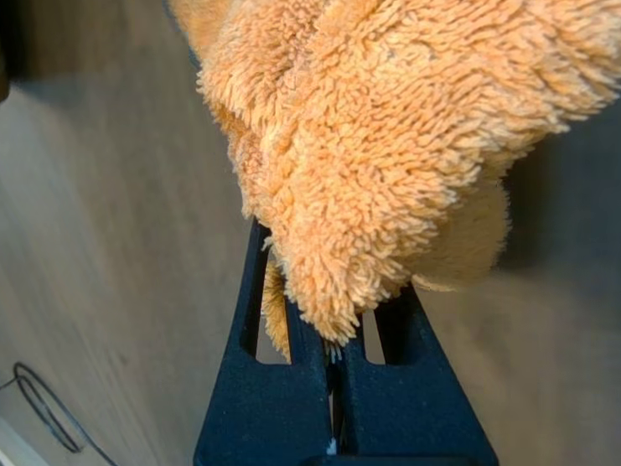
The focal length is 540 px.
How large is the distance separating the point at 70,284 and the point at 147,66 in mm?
310

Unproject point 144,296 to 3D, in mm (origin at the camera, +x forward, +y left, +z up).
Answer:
(403, 127, -48)

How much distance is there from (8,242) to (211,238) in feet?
1.197

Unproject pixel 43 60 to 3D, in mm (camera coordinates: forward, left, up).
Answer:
(312, 162, 105)

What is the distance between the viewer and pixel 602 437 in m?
0.219

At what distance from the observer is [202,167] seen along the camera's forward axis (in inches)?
10.84

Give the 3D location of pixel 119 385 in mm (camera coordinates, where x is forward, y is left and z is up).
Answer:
(574, 208, -165)

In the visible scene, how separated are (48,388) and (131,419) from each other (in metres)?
0.306

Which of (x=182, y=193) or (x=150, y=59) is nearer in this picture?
(x=150, y=59)

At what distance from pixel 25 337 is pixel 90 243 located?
432mm

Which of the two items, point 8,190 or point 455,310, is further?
point 8,190

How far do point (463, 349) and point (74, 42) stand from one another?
0.252m

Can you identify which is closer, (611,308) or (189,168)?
(611,308)

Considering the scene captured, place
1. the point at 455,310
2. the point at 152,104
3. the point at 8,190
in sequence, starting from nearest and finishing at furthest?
1. the point at 455,310
2. the point at 152,104
3. the point at 8,190

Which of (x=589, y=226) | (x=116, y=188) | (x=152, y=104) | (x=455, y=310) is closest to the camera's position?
(x=589, y=226)

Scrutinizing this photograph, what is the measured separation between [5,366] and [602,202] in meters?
1.106

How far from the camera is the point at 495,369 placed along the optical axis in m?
0.233

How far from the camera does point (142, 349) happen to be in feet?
1.547

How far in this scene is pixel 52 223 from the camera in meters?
0.440

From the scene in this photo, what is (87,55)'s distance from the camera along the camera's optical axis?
282mm

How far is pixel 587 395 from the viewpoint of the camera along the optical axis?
213mm

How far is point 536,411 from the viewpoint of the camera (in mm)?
233

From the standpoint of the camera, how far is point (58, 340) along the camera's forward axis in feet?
2.091
